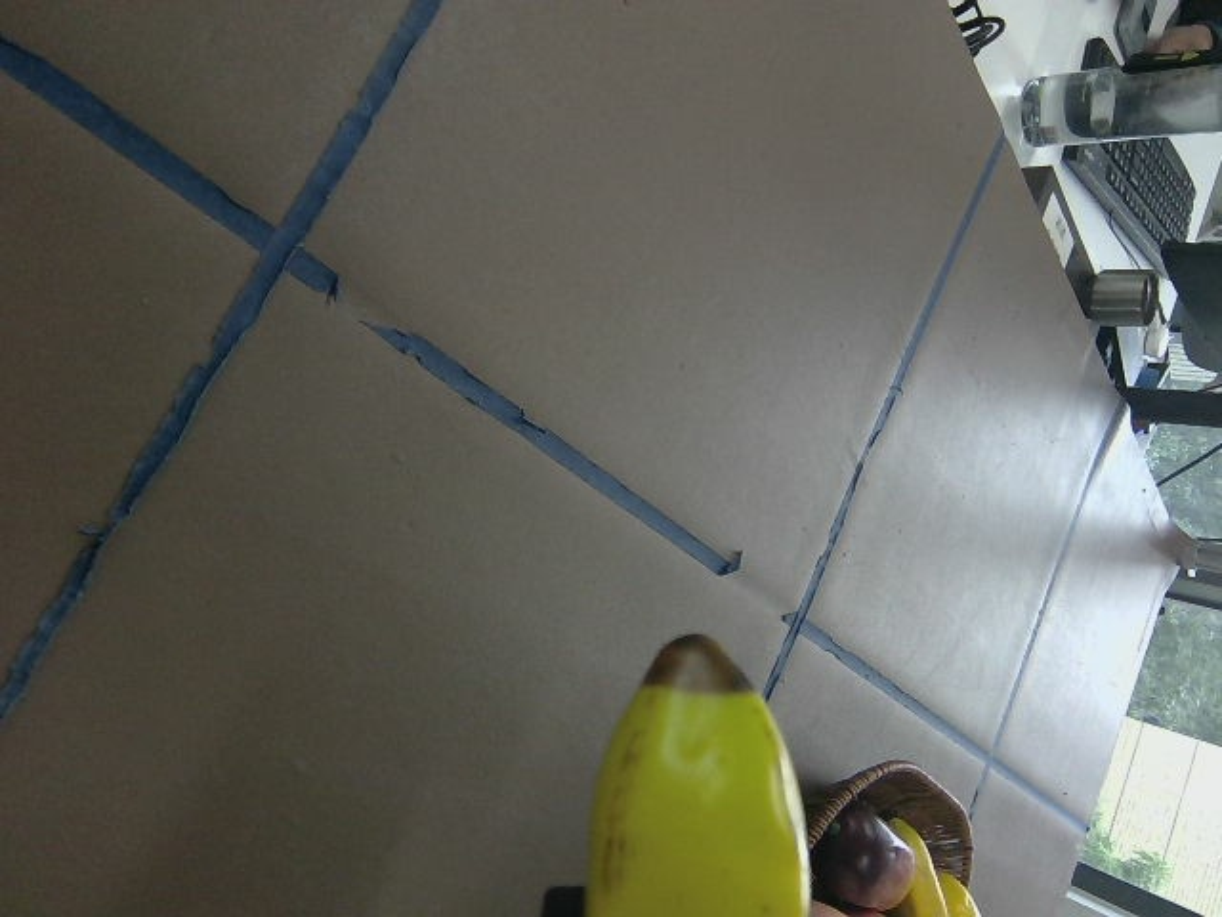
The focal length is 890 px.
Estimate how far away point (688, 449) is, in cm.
46.9
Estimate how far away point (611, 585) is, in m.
0.445
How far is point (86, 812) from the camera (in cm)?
29.1
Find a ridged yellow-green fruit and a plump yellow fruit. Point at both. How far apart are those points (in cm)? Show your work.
Ridged yellow-green fruit: at (697, 835), depth ≈ 13.4 cm
Plump yellow fruit: at (951, 883), depth ≈ 69.3 cm
Difference across the image ≈ 37.1 cm
Depth difference = 69.3 − 13.4 = 55.9 cm
Distance = √(difference across the image² + depth difference²) = √(37.1² + 55.9²) = 67.1 cm
